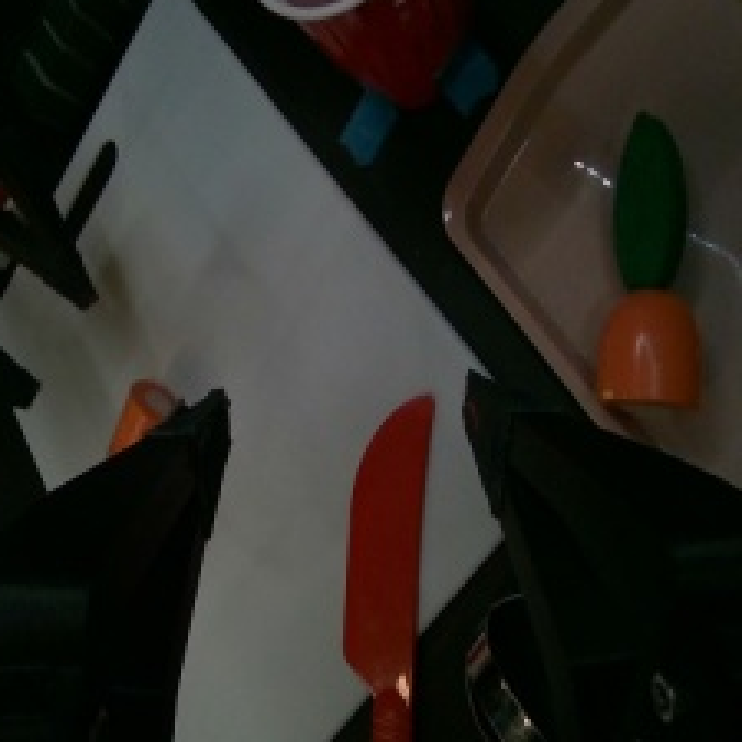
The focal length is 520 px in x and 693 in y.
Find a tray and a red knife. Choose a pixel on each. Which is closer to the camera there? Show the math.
Tray: at (654, 28), depth ≈ 26.3 cm
Red knife: at (387, 512), depth ≈ 29.9 cm
Compare the depths: 26.3 < 29.9
Answer: tray
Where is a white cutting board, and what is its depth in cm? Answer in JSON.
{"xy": [219, 252], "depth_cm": 38.3}
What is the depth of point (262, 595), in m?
0.343
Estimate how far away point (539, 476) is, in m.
0.106
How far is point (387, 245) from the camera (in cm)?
32.3
